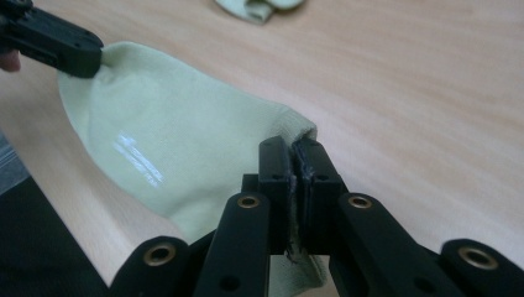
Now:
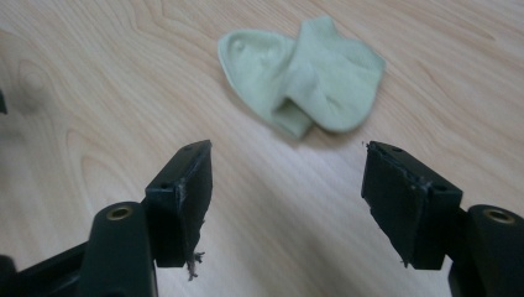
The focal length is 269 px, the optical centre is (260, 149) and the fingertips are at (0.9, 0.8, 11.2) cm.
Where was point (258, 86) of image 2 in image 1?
out of view
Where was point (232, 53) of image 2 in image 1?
out of view
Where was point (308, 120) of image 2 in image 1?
[269, 7]
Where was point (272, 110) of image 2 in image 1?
[244, 4]
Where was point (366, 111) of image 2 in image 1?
out of view
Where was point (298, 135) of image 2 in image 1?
[262, 15]
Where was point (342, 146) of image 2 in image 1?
[293, 18]
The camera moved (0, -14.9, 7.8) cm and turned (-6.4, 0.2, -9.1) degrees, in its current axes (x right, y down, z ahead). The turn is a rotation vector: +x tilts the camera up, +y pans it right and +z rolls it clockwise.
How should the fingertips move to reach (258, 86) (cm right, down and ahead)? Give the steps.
In image 1: out of view, so can't triangulate
Depth by eye ≈ 19.1 cm
Right of the camera = (x - centre x) × depth / focal length = (258 - 260) × 19.1 / 269 = -0.1 cm
Down from the camera = (y - centre y) × depth / focal length = (86 - 149) × 19.1 / 269 = -4.5 cm
Offset = (right, down, depth) - fingertips = (-0.1, -4.5, 19.1) - (0.9, 0.8, 11.2) = (-1.0, -5.3, 7.9) cm
If I closed now, would that point be between the fingertips? no
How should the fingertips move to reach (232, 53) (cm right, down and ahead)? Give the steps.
In image 1: out of view, so can't triangulate
Depth by eye ≈ 19.8 cm
Right of the camera = (x - centre x) × depth / focal length = (232 - 260) × 19.8 / 269 = -2.1 cm
Down from the camera = (y - centre y) × depth / focal length = (53 - 149) × 19.8 / 269 = -7.1 cm
Offset = (right, down, depth) - fingertips = (-2.1, -7.1, 19.8) - (0.9, 0.8, 11.2) = (-3.0, -7.9, 8.6) cm
If I closed now, would that point be between the fingertips? no
